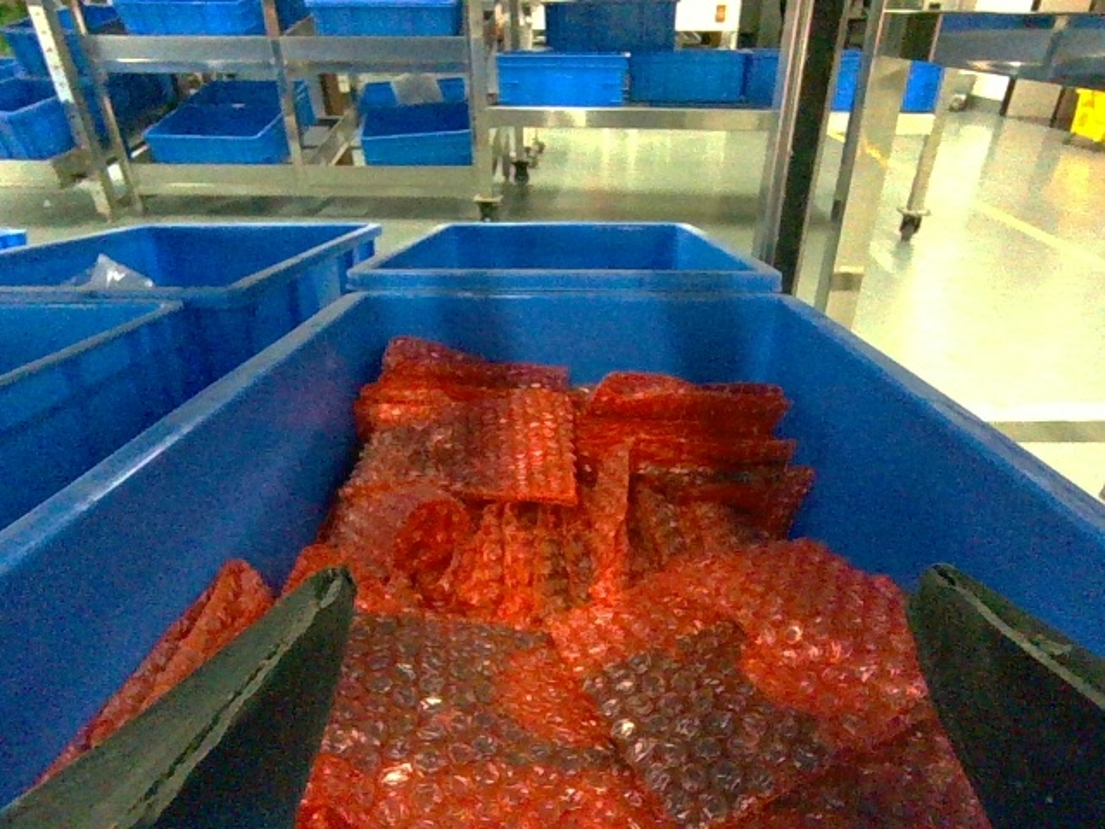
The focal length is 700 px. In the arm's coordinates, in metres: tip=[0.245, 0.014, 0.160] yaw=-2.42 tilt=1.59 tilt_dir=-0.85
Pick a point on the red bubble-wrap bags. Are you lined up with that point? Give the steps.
Red bubble-wrap bags: at (518, 517)
Spot straight below the gripper: below the image
Offset right in the image ≈ -0.037 m
Offset up in the image ≈ 0.229 m
Image right, in the arm's axes = (cos(yaw), sin(yaw)) = (cos(-2.42), sin(-2.42)) = (-0.751, -0.661)
Image up, in the arm's axes = (-sin(yaw), cos(yaw)) = (0.661, -0.751)
Move = offset right * image right + offset up * image up = -0.037 * (-0.751, -0.661) + 0.229 * (0.661, -0.751) = (0.179, -0.148) m
Goal = tip + move = (0.245, 0.014) + (0.179, -0.148) = (0.424, -0.134) m
Distance to move = sqrt(0.179^2 + (-0.148)^2) = 0.232 m
Lined up (within 0.02 m)? 0.232 >= 0.02, so no
